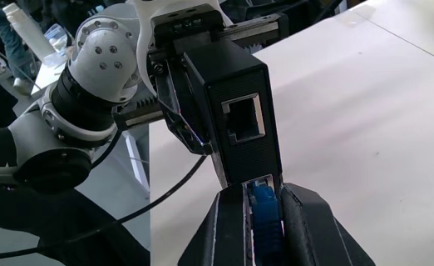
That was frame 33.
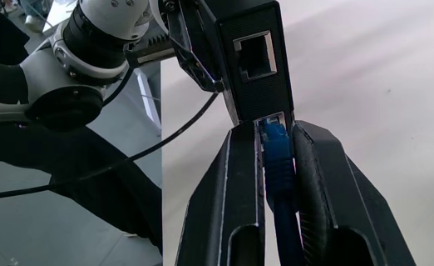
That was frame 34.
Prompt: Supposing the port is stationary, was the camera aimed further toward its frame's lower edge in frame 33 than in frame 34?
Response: No

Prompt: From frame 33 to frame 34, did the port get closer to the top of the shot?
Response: Yes

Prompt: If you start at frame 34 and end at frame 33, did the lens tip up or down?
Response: Up

